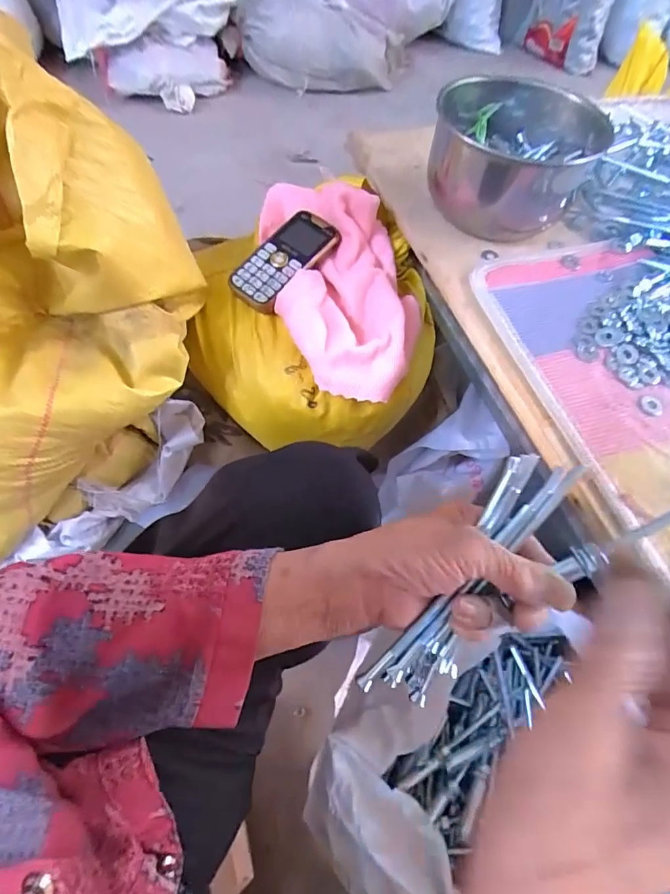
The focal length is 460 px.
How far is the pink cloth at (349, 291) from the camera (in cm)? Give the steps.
Opposite edges: (287, 182), (375, 403)
Physical span across the line of sight ~ 24.7 cm
Span in the image = sqrt((375 - 287)**2 + (403 - 182)**2) = 238 px
Depth = focal length * physical span / span in the image = 460 * 24.7 / 238 = 47.7 cm
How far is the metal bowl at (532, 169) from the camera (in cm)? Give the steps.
Opposite edges: (431, 145), (611, 145)
Physical span across the line of sight ~ 19.2 cm
Span in the image = 611 - 431 = 180 px
Depth = focal length * physical span / span in the image = 460 * 19.2 / 180 = 49.1 cm
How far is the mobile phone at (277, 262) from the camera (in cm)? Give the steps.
Opposite edges: (323, 219), (243, 300)
Physical span across the line of sight ~ 12.2 cm
Span in the image = sqrt((323 - 243)**2 + (300 - 219)**2) = 114 px
Depth = focal length * physical span / span in the image = 460 * 12.2 / 114 = 49.2 cm
